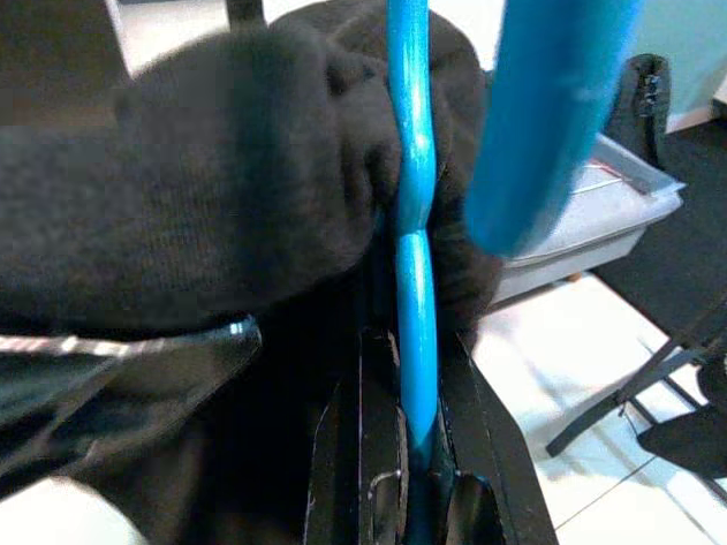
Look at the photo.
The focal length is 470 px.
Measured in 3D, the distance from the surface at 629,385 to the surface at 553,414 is 15.0 centimeters.
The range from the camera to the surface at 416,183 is 7.3 centimeters.
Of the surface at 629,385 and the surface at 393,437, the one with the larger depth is the surface at 629,385.
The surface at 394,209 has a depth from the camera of 7.5 centimeters.
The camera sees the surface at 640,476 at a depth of 85.1 centimeters.
